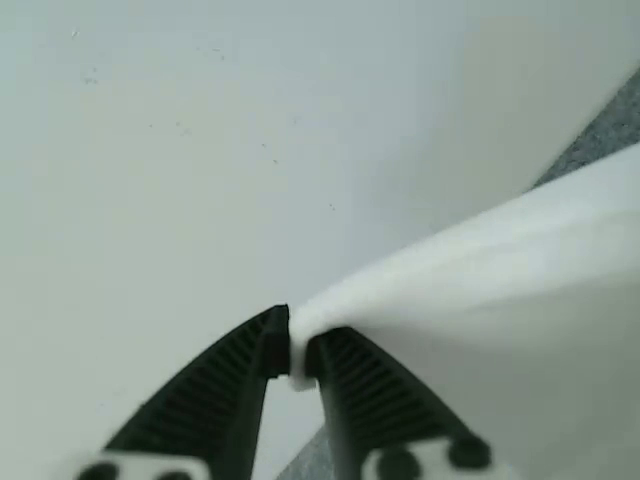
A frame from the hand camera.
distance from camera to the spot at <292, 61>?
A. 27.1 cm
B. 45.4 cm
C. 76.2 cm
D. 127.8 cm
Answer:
A
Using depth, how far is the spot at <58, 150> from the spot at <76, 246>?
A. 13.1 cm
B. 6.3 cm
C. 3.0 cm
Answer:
B
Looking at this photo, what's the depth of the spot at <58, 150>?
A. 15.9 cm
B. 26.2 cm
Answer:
B
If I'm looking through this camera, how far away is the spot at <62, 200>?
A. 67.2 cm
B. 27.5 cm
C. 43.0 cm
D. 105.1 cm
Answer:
B
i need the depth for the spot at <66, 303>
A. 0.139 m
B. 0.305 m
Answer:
B
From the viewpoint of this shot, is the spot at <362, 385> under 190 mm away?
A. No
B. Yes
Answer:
B
